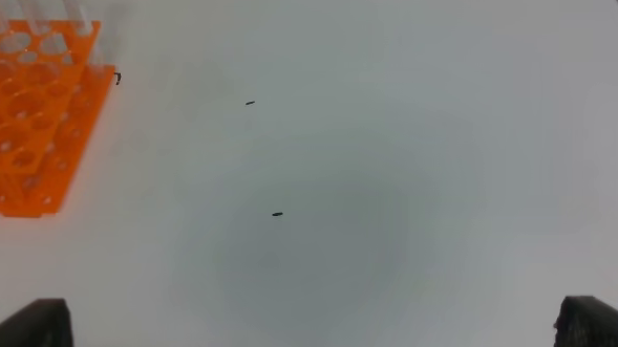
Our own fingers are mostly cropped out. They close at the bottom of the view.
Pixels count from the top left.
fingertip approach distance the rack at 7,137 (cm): 33.9
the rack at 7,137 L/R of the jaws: left
